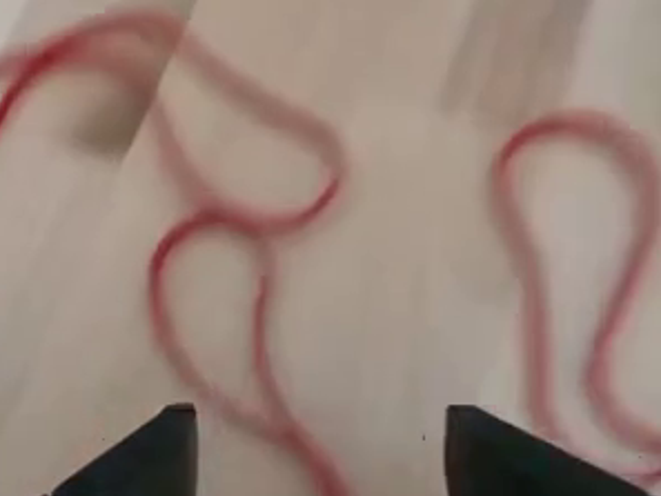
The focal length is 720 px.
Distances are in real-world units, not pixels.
What's the as-the-crow-flies distance from point <495, 41> to point <544, 379>? A rough figure will do. Answer: roughly 80 millimeters
For the log: distance between point <319, 58> and point <446, 368>? A rough figure will do. Answer: roughly 80 millimeters
What's the camera's distance to point <544, 379>? A rough figure will do. Answer: roughly 149 millimeters
What's the camera depth reading for point <50, 283>? A rough figure will do. Answer: roughly 162 millimeters
Find the distance between point <319, 58> and the camera. A rough figure will do. Answer: roughly 179 millimeters
How distant is point <524, 370> from point <528, 103>? A rough figure will do. Answer: roughly 62 millimeters
Say whether point <446, 368> is located less than 77 millimeters from the camera that shot this. (Y/N) Answer: N
